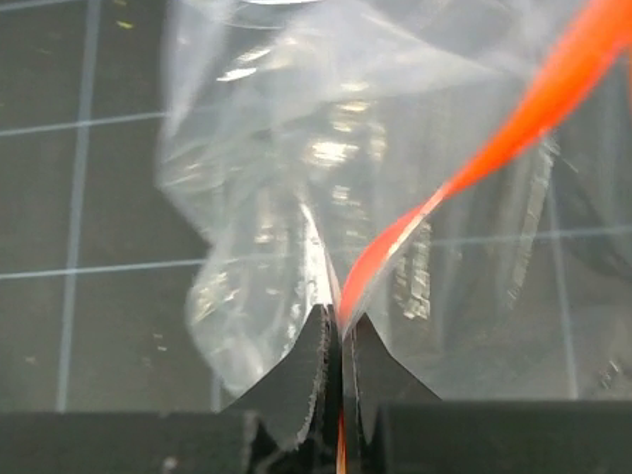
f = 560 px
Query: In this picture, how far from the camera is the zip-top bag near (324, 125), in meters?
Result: About 0.362m
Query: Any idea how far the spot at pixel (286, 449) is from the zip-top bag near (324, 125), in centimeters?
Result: About 33.1cm
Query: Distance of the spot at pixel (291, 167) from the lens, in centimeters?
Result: About 36.1cm
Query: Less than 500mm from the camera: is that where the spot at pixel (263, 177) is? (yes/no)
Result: Yes
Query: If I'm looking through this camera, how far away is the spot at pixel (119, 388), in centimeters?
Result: About 35.2cm
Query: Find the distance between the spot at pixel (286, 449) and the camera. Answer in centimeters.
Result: About 4.2cm
